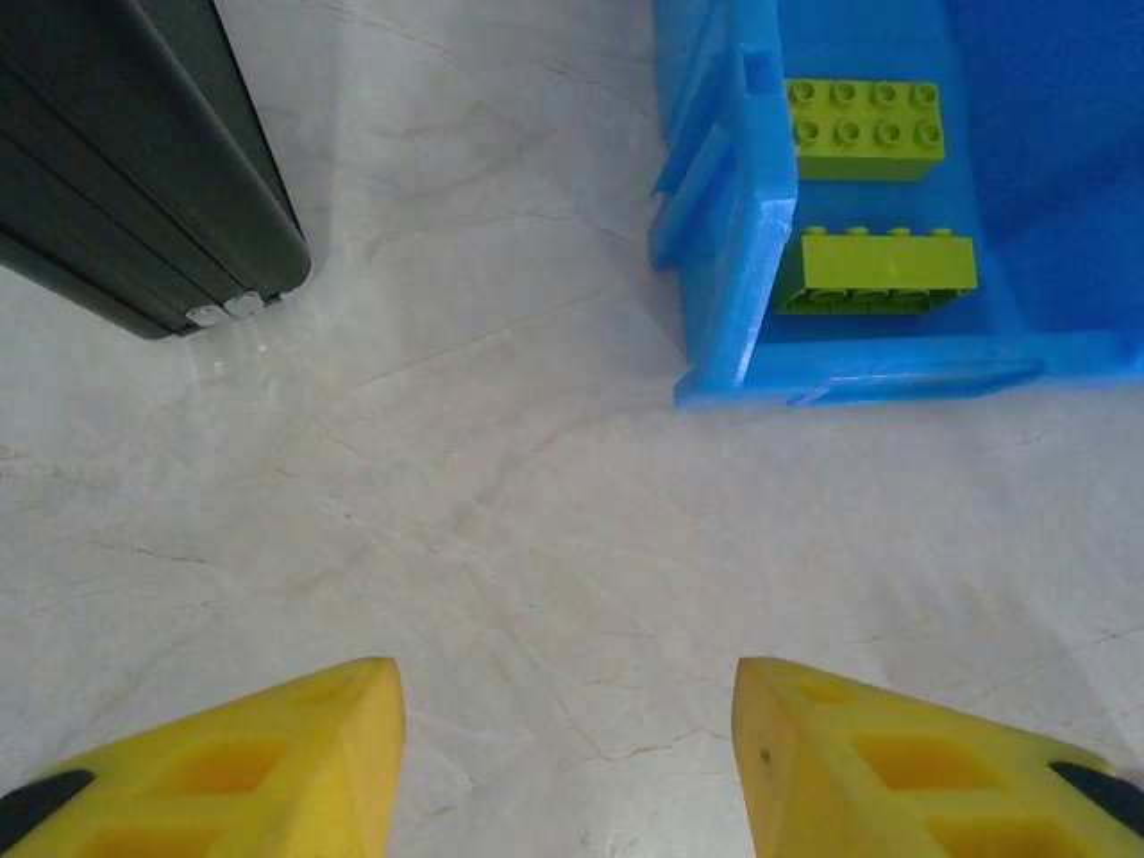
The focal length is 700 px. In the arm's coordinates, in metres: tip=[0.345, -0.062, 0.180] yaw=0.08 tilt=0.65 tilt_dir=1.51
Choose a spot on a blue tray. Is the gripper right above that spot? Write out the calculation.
Blue tray: at (1039, 179)
Where the gripper would land: (516, 614)
Gap right in the picture ≈ 0.187 m
Gap up in the picture ≈ 0.152 m
Picture right, in the arm's axes = (cos(yaw), sin(yaw)) = (cos(0.08), sin(0.08)) = (0.997, 0.080)
Picture up, in the arm's axes = (-sin(yaw), cos(yaw)) = (-0.080, 0.997)
Move = gap right × picture right + gap up × picture up = 0.187 × (0.997, 0.080) + 0.152 × (-0.080, 0.997) = (0.174, 0.167) m
Target = tip + move = (0.345, -0.062) + (0.174, 0.167) = (0.519, 0.105) m
Length of the move = √(0.174² + 0.167²) = 0.241 m
Lined up (within 0.02 m)? 0.241 ≥ 0.02, so no
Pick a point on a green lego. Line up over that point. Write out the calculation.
Green lego: at (860, 129)
Where the gripper would land: (516, 614)
Gap right in the picture ≈ 0.126 m
Gap up in the picture ≈ 0.175 m
Picture right, in the arm's axes = (cos(yaw), sin(yaw)) = (cos(0.08), sin(0.08)) = (0.997, 0.080)
Picture up, in the arm's axes = (-sin(yaw), cos(yaw)) = (-0.080, 0.997)
Move = gap right × picture right + gap up × picture up = 0.126 × (0.997, 0.080) + 0.175 × (-0.080, 0.997) = (0.112, 0.185) m
Target = tip + move = (0.345, -0.062) + (0.112, 0.185) = (0.457, 0.123) m
Length of the move = √(0.112² + 0.185²) = 0.216 m
Lined up to begin with (within 0.02 m)? 0.216 ≥ 0.02, so no
